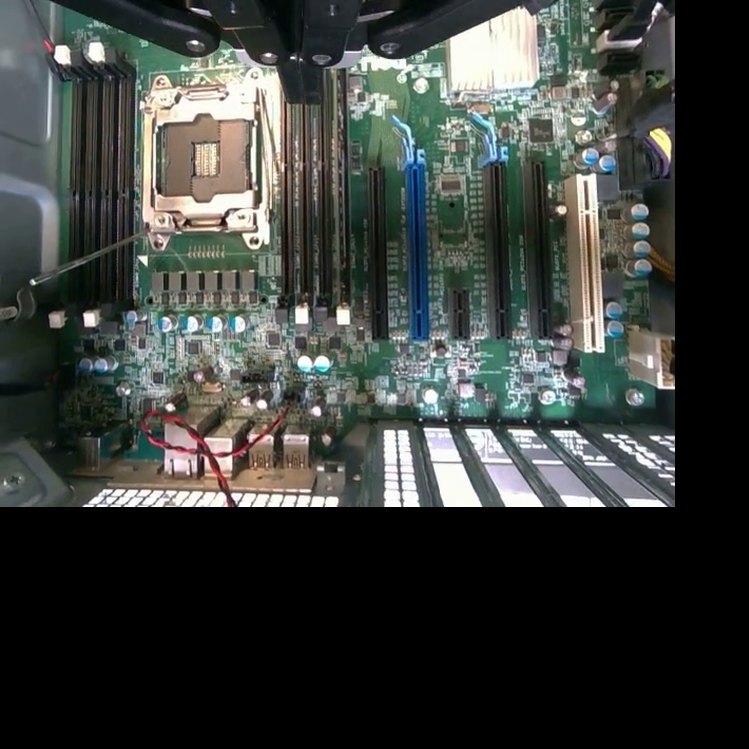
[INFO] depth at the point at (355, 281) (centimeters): 22.3
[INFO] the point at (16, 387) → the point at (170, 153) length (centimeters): 14.5
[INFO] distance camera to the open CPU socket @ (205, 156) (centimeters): 23.5
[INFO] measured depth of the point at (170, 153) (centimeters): 23.6
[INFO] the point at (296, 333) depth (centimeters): 22.5
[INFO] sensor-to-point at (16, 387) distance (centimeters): 20.9
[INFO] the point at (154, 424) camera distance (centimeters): 23.0
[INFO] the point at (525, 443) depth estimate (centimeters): 19.0
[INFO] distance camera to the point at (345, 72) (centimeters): 22.8
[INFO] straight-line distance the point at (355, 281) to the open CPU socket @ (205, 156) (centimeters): 11.0
